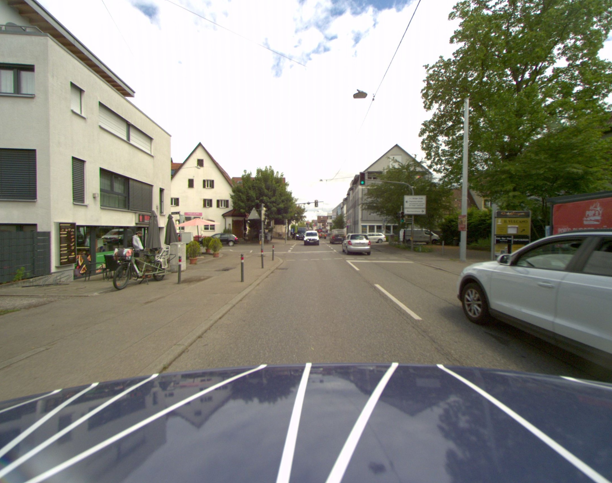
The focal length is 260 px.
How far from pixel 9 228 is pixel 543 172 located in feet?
73.6

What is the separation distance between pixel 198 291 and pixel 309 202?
2804 cm

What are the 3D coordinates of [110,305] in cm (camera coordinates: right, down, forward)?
(-467, 152, 623)

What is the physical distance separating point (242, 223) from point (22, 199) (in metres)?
25.5

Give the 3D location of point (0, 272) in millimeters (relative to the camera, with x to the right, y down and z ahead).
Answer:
(-8352, 844, 7145)

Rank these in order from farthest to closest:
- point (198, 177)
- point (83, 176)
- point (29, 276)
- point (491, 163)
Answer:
point (198, 177)
point (491, 163)
point (83, 176)
point (29, 276)

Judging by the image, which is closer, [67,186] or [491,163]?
[67,186]

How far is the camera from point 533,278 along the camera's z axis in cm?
292

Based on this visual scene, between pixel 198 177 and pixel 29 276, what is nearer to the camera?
pixel 29 276

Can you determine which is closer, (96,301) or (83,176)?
(96,301)

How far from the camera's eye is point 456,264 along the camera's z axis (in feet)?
41.7

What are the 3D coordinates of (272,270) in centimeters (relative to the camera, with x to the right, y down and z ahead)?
(-143, 124, 1118)

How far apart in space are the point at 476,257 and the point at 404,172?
10140 mm

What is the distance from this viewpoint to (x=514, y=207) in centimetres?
1376

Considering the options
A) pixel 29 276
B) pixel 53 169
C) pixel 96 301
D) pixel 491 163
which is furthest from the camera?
pixel 491 163

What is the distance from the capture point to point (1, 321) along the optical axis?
4.98m

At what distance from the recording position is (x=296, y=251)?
21.7 metres

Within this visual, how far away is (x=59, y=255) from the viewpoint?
8797mm

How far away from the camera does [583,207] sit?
8.25m

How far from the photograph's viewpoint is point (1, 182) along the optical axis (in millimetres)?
8430

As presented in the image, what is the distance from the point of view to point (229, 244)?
2806 centimetres

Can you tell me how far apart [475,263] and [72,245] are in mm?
17267

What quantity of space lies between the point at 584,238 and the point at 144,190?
19273mm
